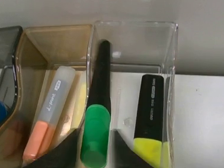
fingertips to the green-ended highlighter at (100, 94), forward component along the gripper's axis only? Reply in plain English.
2.3 cm or so.

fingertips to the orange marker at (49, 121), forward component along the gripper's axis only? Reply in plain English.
6.7 cm or so.

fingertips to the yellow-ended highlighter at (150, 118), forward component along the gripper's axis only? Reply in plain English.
5.7 cm or so.

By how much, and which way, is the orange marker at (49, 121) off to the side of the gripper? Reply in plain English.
5.5 cm to the left.

